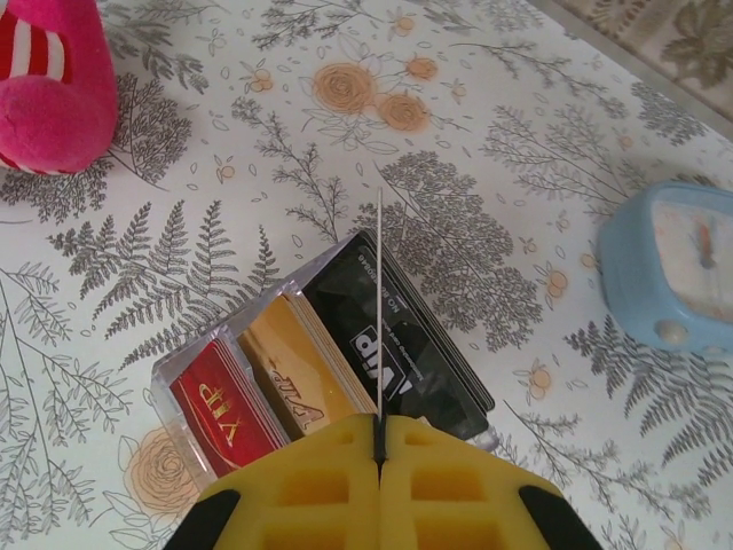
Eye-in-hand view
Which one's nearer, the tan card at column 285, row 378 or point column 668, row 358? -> the tan card at column 285, row 378
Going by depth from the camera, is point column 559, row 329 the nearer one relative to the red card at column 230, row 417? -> no
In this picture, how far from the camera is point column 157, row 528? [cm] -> 20.3 cm
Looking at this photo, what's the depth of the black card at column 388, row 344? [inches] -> 7.2 in
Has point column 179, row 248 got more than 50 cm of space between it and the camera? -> no
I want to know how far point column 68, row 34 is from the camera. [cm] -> 21.5 cm
